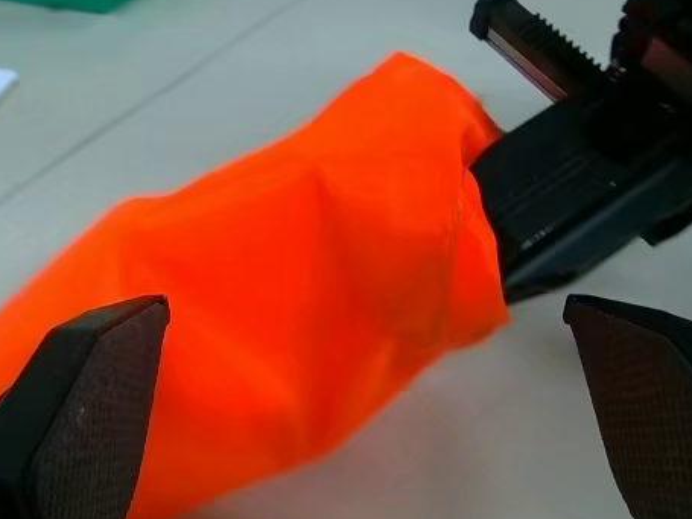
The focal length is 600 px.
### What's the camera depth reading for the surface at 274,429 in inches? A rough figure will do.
5

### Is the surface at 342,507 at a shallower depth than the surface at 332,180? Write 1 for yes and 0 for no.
0

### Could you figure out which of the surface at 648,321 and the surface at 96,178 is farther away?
surface at 96,178

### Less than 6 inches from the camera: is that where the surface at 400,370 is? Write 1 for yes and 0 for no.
1

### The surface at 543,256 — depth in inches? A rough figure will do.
4

